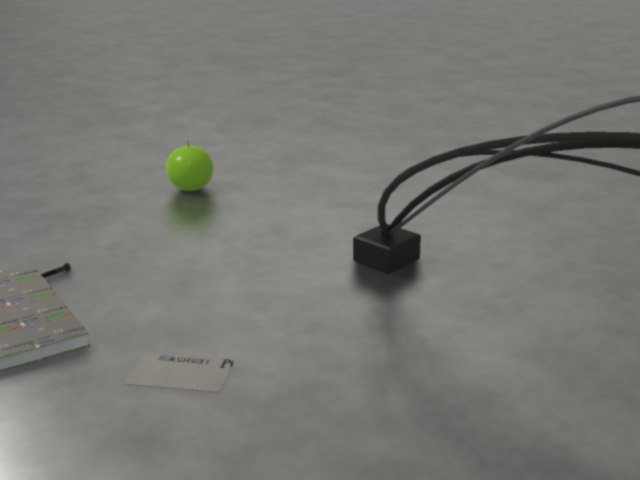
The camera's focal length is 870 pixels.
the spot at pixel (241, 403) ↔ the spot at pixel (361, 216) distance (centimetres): 44.4
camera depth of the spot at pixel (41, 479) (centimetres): 64.6
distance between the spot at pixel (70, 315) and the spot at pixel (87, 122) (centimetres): 78.4
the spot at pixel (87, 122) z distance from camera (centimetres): 156.3
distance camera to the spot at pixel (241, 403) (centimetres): 73.5
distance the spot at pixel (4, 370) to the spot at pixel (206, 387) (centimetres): 18.9
